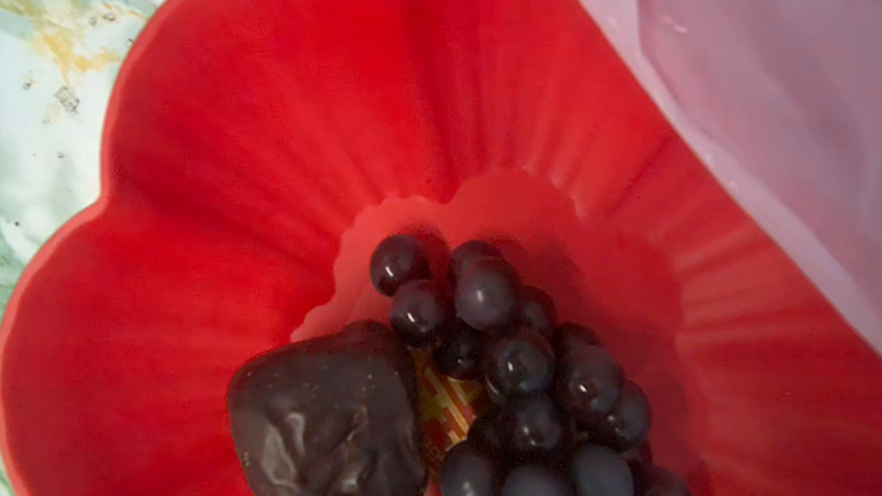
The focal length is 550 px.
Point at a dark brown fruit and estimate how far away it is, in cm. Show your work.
Location: (326, 441)
Opposite edges: (246, 476), (420, 420)
Apparent span = sqrt((420 - 246)^2 + (476 - 420)^2) = 183 px
True span: about 4.3 cm
Distance from the camera = focal length * true span / apparent span = 550 * 4.3 / 183 = 12.9 cm
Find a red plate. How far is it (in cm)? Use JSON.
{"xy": [267, 126], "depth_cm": 15.7}
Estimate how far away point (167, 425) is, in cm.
16.4
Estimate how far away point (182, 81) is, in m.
0.139
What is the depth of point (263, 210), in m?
0.167
